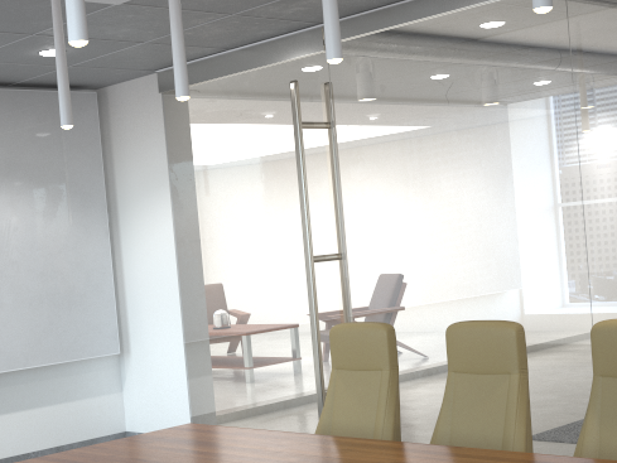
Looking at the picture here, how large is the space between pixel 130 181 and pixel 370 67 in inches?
119

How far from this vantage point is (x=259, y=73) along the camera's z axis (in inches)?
358

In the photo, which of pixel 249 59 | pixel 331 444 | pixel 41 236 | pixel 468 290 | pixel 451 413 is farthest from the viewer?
pixel 41 236

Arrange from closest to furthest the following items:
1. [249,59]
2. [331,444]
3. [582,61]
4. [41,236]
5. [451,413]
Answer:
[331,444]
[451,413]
[582,61]
[249,59]
[41,236]

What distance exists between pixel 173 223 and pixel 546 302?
3.76m

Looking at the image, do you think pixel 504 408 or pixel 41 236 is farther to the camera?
pixel 41 236

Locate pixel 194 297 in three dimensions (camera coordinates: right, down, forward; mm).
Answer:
(-999, 577, 9784)

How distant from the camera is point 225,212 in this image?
946 centimetres

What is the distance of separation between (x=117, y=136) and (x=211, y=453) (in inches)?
221

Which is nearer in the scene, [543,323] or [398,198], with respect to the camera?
[543,323]

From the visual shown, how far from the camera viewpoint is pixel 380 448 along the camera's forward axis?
5.18m

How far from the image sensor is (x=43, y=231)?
987cm

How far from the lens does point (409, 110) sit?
318 inches

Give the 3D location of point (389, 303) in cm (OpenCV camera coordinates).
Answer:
(59, 53, 831)

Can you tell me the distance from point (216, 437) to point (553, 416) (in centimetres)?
263

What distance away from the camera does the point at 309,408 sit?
891cm

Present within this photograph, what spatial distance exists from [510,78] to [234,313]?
3.22 metres

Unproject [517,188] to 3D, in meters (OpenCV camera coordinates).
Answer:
(1.37, -0.28, 7.52)

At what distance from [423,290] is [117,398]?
382cm

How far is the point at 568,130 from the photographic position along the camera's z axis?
286 inches

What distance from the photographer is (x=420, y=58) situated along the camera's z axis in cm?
800

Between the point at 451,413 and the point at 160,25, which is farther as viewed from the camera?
the point at 160,25

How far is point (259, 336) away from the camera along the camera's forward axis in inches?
365
